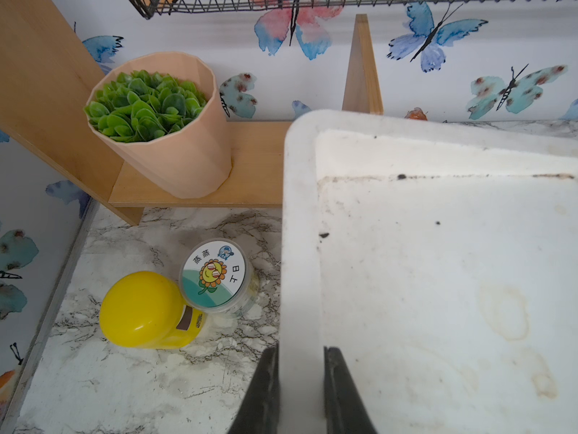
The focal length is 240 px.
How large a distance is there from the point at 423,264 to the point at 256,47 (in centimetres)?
39.2

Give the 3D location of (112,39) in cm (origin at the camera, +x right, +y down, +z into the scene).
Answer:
(-26.1, -24.6, 37.2)

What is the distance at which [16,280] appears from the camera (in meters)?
0.376

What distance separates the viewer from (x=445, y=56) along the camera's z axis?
0.395m

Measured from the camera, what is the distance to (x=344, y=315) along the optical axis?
0.111 metres

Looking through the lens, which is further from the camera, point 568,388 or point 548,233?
point 548,233

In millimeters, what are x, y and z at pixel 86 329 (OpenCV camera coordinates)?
(-285, 149, 351)

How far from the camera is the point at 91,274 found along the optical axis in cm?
38.5

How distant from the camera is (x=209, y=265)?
0.292 metres

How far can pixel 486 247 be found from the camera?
0.128 metres

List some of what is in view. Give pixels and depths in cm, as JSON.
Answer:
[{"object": "yellow container", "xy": [143, 312], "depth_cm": 24.7}, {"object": "small jar", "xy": [215, 275], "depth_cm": 28.6}]

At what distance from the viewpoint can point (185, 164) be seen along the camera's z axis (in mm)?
269

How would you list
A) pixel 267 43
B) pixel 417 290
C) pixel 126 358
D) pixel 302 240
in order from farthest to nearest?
pixel 267 43, pixel 126 358, pixel 417 290, pixel 302 240

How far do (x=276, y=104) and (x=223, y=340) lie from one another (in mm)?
385

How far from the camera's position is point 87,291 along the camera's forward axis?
0.374 m

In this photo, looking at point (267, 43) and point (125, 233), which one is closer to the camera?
point (267, 43)

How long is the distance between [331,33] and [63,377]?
1.919 ft

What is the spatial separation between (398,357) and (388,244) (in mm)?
50
